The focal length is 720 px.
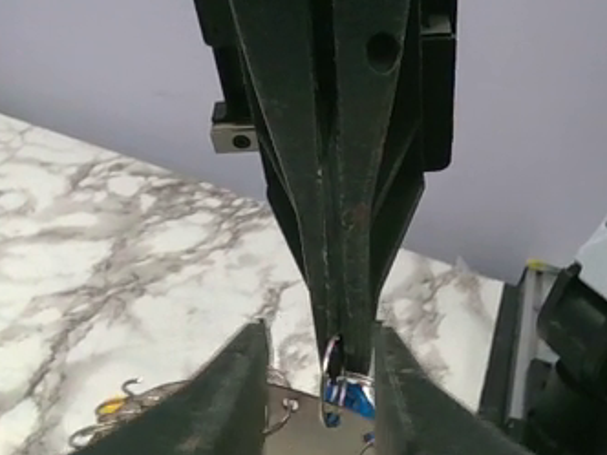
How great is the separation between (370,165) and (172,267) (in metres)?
0.530

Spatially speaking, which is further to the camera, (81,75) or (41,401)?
(81,75)

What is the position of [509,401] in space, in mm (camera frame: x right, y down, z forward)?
(176, 149, 598)

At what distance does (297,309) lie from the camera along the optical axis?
661 mm

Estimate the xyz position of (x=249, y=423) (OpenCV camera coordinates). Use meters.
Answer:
(-0.009, 0.032, 0.115)

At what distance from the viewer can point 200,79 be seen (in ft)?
2.867

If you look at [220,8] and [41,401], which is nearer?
[220,8]

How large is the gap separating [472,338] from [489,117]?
0.254 metres

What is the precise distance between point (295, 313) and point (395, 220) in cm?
44.5

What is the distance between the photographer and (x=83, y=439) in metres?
0.474

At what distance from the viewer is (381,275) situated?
0.200 meters

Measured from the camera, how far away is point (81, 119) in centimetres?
94.9

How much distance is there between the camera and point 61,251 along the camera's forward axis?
2.211 ft

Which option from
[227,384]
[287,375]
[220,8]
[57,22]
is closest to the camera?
[227,384]

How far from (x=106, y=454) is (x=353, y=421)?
0.328ft

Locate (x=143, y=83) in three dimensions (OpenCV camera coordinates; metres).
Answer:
(-0.195, -0.176, 0.900)

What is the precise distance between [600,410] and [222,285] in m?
0.345

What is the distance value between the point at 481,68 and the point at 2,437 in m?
0.573

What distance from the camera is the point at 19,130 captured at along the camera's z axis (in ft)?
2.948

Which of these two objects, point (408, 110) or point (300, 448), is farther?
point (408, 110)

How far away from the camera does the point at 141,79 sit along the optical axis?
0.899m

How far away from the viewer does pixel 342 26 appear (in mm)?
172

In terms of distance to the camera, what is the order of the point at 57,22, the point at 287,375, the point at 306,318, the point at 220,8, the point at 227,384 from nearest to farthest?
the point at 227,384 < the point at 220,8 < the point at 287,375 < the point at 306,318 < the point at 57,22
